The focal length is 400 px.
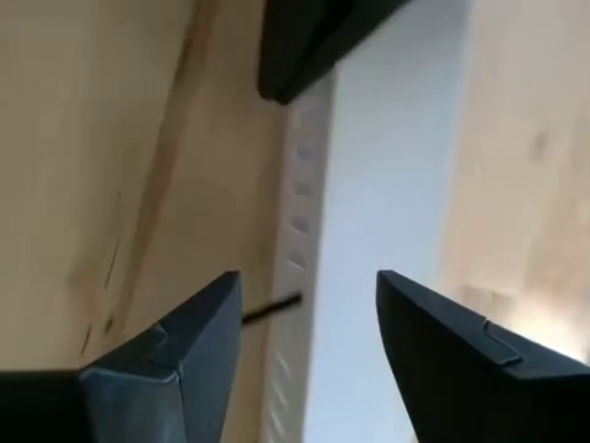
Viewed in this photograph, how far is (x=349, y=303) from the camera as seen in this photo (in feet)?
0.655

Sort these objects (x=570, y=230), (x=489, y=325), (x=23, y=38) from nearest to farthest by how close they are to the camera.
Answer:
(x=489, y=325), (x=23, y=38), (x=570, y=230)

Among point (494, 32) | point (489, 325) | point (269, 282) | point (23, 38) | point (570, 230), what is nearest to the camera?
point (489, 325)

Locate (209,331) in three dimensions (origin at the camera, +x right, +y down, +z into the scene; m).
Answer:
(-0.015, 0.019, 0.070)

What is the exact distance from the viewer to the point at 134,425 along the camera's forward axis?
1.58 inches

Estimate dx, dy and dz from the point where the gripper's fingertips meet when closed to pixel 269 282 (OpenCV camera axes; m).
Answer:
(-0.018, 0.010, 0.077)

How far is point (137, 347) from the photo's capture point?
0.062 m

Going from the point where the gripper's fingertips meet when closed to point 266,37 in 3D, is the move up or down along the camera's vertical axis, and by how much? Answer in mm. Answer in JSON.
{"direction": "up", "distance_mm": 76}

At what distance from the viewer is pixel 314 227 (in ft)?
0.617

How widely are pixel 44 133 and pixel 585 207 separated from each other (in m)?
0.293

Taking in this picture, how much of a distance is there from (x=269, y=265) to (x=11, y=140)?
0.114 metres

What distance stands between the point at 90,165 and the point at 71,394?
14.0 cm

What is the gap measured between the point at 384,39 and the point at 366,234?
0.298 ft

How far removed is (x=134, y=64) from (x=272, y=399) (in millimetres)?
164

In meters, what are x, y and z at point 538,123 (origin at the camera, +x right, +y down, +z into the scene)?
(0.136, -0.054, 0.226)

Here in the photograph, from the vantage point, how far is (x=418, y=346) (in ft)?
0.269

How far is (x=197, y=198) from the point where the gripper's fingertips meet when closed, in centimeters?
8.1

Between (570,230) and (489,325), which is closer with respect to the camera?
(489,325)

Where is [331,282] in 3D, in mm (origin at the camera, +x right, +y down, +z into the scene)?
(17, 29, 194)

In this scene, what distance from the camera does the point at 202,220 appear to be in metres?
0.171

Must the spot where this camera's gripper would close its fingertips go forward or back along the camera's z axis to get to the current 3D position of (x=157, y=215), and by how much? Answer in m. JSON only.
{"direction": "forward", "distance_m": 0.054}

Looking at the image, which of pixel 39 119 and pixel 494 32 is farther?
pixel 494 32

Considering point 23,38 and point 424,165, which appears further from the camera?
point 424,165

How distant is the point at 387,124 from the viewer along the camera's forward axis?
0.193m

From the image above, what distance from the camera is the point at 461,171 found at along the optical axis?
0.700 feet

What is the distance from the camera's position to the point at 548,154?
233 millimetres

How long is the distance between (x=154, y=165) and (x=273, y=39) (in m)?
0.072
